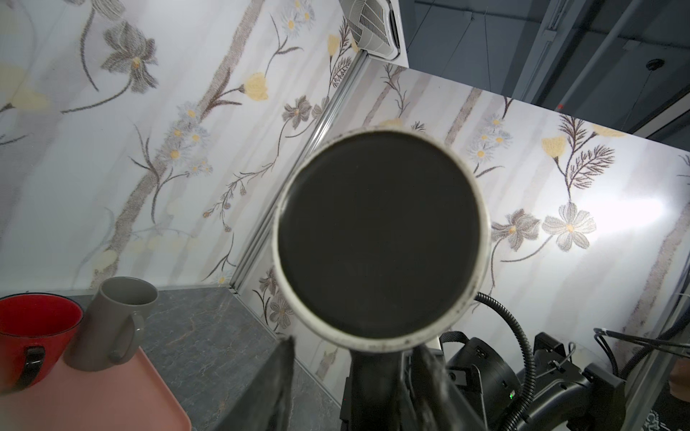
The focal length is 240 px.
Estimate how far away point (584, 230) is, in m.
0.60
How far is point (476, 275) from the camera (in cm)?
6.9
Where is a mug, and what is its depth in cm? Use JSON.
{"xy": [109, 337], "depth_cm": 37.3}
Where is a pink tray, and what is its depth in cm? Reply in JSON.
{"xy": [118, 398], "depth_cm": 36.6}
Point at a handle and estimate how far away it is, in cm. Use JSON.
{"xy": [118, 360], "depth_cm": 38.1}
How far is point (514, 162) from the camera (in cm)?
68.4
